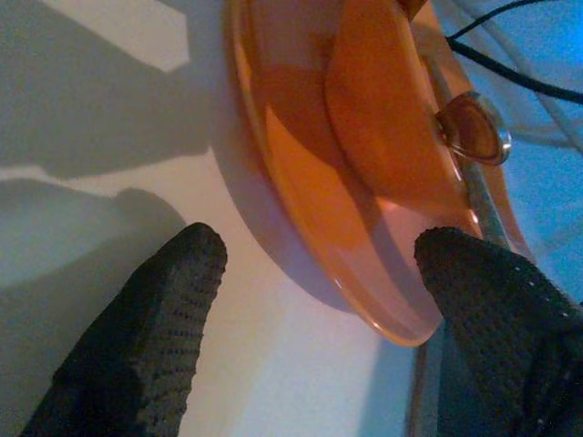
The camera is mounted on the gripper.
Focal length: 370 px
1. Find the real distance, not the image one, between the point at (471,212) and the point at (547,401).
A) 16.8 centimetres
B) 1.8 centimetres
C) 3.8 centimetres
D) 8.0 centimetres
D) 8.0 centimetres
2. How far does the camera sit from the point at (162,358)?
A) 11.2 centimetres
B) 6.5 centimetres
B) 6.5 centimetres
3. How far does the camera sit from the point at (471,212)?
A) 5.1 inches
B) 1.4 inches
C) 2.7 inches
A) 5.1 inches
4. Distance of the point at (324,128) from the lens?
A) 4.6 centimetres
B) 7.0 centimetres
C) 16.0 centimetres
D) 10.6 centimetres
C) 16.0 centimetres
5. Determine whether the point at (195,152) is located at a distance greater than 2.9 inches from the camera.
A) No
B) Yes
B) Yes
